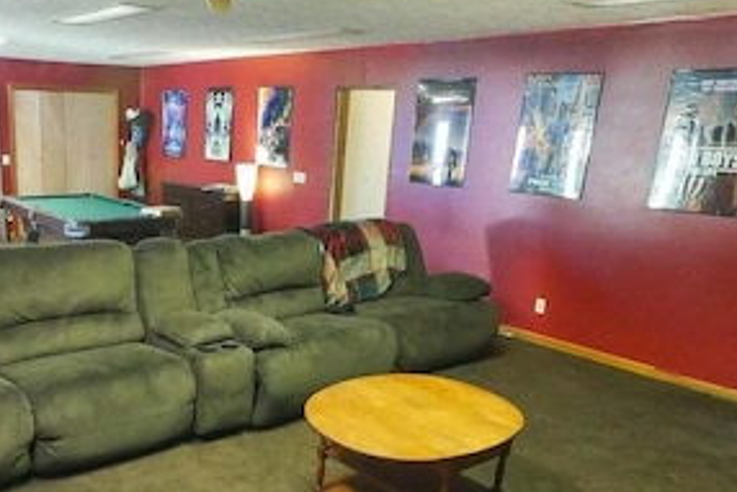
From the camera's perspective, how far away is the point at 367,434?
2.53 m

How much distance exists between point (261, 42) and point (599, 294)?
364 centimetres

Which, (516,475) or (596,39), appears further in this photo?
(596,39)

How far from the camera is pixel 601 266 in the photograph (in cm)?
529

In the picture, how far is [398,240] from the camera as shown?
4.98 m

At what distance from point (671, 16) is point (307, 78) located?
3.55m

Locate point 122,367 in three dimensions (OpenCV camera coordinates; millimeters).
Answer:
(-1146, 561, 3004)

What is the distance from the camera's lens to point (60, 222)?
19.8 ft

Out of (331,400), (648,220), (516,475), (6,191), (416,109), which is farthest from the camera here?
(6,191)

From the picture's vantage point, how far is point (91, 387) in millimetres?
2820

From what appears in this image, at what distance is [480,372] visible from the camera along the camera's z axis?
4778mm

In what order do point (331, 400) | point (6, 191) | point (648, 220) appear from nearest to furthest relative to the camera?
1. point (331, 400)
2. point (648, 220)
3. point (6, 191)

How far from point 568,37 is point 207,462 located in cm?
398

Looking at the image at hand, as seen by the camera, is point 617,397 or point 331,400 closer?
point 331,400

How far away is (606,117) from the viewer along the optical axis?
17.3 feet

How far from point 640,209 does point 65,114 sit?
23.8 ft

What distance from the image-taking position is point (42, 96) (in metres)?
8.78

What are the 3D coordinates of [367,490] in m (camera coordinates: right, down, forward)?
(-0.02, 1.06, 2.93)

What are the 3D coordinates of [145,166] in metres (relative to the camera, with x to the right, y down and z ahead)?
(-3.21, -1.13, 9.56)

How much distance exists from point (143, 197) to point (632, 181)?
6.45 metres

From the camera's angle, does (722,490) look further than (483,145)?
No

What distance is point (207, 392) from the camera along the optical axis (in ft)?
10.6

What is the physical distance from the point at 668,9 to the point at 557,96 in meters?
1.05
